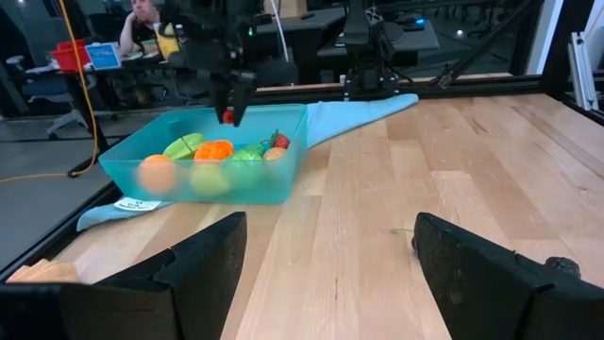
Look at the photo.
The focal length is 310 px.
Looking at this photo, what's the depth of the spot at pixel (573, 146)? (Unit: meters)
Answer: 0.424
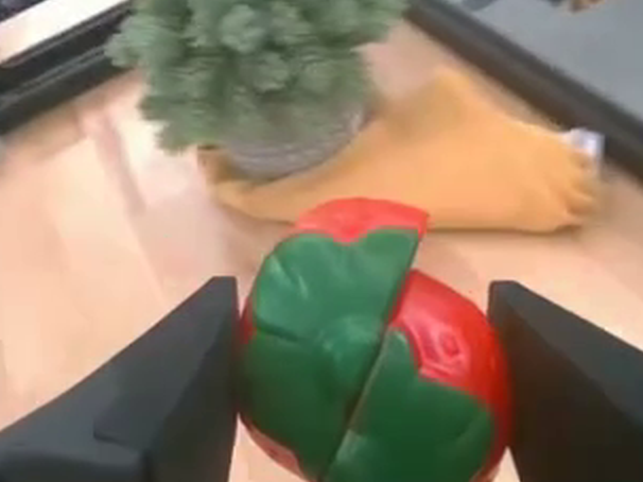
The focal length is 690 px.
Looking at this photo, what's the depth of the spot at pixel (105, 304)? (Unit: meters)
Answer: 0.389
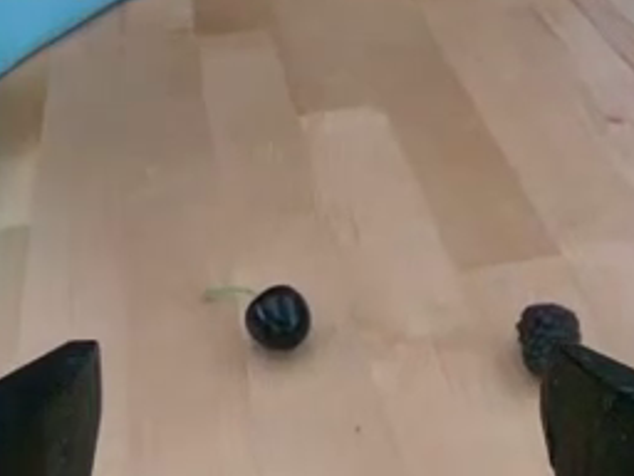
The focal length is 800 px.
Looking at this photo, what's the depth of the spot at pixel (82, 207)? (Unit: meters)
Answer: 0.382
